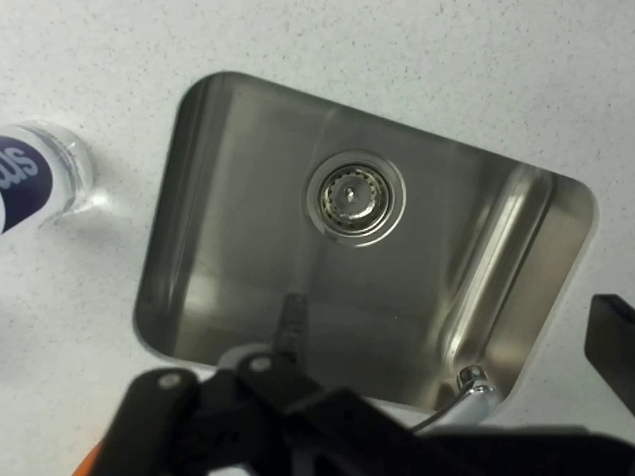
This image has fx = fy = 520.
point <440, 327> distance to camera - 659 millimeters
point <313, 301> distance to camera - 646 millimeters
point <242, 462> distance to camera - 118 millimeters
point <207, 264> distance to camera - 612 millimeters
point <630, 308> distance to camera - 137 millimeters
